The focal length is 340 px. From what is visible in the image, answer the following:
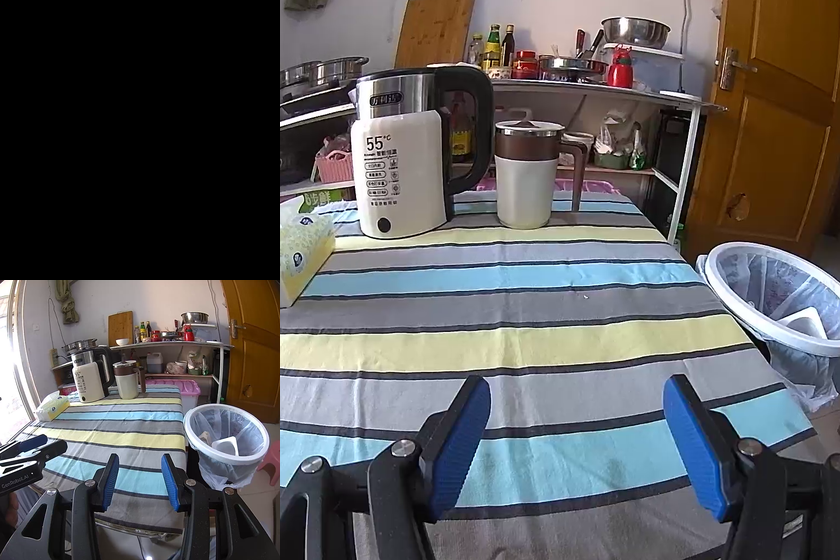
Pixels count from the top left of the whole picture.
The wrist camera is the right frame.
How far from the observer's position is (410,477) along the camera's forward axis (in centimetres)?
6.5

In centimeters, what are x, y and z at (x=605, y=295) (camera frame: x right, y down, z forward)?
(4.4, 1.5, 32.3)

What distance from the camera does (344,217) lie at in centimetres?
46.2

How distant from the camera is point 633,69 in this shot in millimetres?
1065

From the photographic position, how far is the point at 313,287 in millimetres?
298

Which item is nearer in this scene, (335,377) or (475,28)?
(335,377)

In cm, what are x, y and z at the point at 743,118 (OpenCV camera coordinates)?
(71.1, -64.6, 106.7)

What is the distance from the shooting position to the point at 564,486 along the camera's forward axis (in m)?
0.160

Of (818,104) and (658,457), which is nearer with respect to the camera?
(658,457)

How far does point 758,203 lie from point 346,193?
166.6 centimetres

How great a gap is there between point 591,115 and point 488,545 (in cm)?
150.4

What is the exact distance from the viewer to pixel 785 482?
0.176ft

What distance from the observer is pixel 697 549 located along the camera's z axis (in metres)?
0.122

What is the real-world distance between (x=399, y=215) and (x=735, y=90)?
1240mm

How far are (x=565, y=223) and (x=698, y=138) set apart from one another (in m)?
1.033

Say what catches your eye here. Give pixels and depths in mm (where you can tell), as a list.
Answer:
- white kettle [402,172]: 369 mm
- lidded mug [525,178]: 404 mm
- white container [805,322]: 317 mm
- striped tablecloth [473,341]: 258 mm
- tissue pack [282,259]
- trash bin [782,301]: 463 mm

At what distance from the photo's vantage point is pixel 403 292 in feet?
1.008

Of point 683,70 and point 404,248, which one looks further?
point 683,70
